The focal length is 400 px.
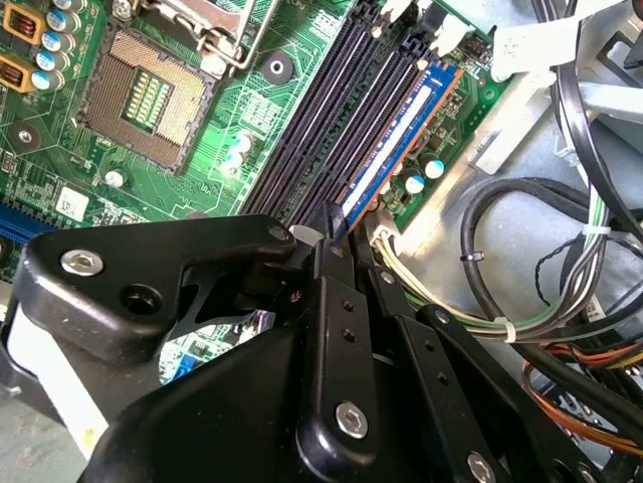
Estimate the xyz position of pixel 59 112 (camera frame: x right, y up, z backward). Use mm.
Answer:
(-103, 51, -156)

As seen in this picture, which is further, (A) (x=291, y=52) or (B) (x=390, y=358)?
(A) (x=291, y=52)

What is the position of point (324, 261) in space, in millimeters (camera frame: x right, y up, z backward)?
(1, -6, -114)

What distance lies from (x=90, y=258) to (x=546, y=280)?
0.196 meters

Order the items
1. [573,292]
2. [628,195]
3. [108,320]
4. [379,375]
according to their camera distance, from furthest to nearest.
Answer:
[628,195]
[573,292]
[379,375]
[108,320]

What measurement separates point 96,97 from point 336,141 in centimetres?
9.4

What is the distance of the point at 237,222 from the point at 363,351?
0.049 metres

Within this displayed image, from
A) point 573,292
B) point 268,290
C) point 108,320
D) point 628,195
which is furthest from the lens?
point 628,195

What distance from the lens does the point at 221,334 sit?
0.205 meters

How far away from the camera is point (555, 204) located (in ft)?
0.592

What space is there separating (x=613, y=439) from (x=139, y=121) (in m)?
0.238

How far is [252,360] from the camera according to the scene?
0.242 feet

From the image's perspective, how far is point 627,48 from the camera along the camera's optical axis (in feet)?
0.496

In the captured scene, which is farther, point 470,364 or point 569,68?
point 569,68

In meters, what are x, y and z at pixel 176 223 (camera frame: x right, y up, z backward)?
(-0.034, 0.004, -0.092)

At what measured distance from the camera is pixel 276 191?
167 millimetres

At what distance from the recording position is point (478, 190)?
0.603 feet

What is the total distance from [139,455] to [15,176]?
16.8 cm

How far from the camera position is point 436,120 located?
0.160m

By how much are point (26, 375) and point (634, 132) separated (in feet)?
0.709

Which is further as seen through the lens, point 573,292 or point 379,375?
point 573,292

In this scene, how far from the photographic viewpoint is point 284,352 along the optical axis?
0.261 ft

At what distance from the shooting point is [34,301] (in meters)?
0.065
